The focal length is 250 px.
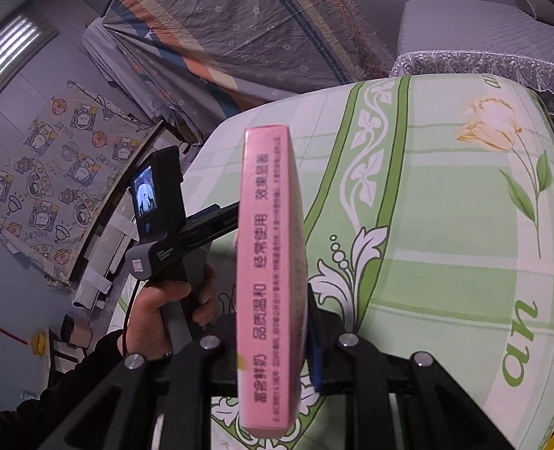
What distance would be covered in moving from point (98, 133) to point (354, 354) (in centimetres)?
259.4

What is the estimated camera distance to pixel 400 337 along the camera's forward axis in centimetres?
16.3

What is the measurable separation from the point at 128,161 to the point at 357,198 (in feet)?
7.857

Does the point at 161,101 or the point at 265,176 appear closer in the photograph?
the point at 265,176

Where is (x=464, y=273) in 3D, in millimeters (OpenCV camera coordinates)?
(150, 37, 155)

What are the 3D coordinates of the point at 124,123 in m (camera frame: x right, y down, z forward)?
(-1.507, -1.017, 1.975)

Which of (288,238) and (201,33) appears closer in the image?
(288,238)

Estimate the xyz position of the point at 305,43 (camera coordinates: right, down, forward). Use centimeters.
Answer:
(15.0, -95.8, 104.6)

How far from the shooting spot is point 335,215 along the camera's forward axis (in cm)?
26.5

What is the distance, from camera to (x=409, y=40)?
23.98 inches

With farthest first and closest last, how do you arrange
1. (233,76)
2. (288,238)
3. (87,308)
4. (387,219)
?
1. (87,308)
2. (233,76)
3. (387,219)
4. (288,238)

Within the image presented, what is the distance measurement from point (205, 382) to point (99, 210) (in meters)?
2.402

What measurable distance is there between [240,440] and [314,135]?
0.403m

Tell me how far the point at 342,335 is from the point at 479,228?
17.4 cm

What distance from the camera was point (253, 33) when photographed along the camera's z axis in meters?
1.079

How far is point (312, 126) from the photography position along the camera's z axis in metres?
0.372

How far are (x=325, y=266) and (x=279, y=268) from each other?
0.181 meters

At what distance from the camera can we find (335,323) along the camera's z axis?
9.3 cm

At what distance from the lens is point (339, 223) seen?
0.843ft

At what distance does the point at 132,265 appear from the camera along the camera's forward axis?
216 mm

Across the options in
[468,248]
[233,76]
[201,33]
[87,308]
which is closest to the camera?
[468,248]

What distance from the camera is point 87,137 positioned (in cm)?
170.7
